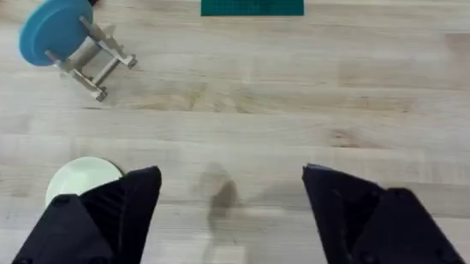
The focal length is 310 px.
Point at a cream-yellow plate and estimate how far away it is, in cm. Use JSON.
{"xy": [80, 181], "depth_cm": 44.1}
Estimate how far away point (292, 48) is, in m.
0.473
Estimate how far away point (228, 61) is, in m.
0.473
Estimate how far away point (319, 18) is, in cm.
48.2
